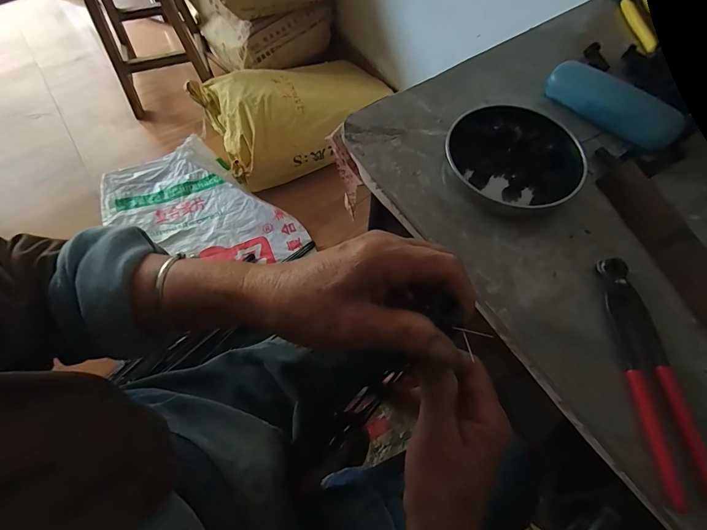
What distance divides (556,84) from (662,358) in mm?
330

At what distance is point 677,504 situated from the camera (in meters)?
0.280

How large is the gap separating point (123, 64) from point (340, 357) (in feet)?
4.875

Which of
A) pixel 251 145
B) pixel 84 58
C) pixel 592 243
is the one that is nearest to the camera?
pixel 592 243

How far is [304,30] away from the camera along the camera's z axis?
149.6 centimetres

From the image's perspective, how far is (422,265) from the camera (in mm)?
205

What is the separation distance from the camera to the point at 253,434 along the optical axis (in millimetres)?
406

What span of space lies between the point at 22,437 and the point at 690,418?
45.0cm

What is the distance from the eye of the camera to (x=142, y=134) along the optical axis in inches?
60.59

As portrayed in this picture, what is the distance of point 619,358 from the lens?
327mm

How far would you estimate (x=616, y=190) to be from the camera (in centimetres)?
40.1

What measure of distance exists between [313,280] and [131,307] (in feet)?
0.440

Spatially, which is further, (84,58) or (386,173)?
(84,58)

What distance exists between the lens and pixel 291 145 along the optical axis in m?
1.270

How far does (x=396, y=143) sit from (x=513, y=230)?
16.1cm

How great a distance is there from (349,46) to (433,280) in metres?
1.656

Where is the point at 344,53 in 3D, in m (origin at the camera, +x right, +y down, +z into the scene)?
(-0.038, -0.904, 1.617)

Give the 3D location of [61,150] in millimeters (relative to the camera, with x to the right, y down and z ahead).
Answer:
(-1188, -466, 1545)

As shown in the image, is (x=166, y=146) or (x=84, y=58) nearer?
(x=166, y=146)

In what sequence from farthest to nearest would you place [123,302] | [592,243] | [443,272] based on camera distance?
[592,243] → [123,302] → [443,272]

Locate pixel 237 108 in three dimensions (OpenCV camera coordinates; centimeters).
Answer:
(-37.4, -50.4, 122.6)

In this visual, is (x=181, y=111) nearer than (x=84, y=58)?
Yes

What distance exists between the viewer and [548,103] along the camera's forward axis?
468mm
